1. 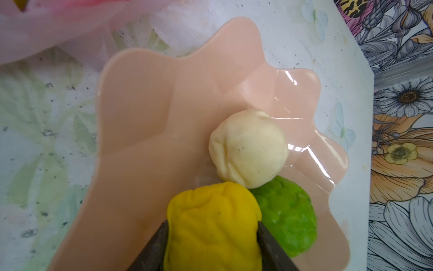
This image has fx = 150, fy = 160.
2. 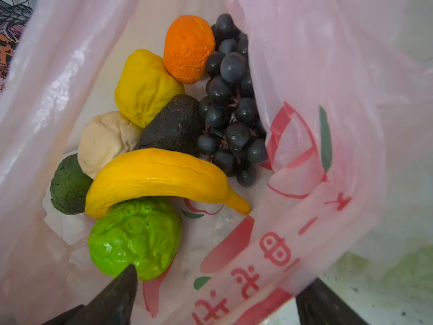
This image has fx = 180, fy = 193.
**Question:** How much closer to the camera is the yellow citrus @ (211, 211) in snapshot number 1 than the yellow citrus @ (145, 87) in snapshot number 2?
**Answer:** 3.7 in

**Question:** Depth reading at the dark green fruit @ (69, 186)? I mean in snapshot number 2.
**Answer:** 7.7 in

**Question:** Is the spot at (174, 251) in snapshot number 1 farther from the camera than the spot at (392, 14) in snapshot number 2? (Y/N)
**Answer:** N

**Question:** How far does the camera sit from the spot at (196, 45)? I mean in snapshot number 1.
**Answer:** 6.7 in

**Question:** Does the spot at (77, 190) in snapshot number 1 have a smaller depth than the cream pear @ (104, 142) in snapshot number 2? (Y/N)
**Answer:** Y

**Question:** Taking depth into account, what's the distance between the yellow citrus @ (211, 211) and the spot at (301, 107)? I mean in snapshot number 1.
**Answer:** 5.7 in

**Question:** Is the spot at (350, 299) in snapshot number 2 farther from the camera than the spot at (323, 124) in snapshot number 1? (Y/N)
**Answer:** N

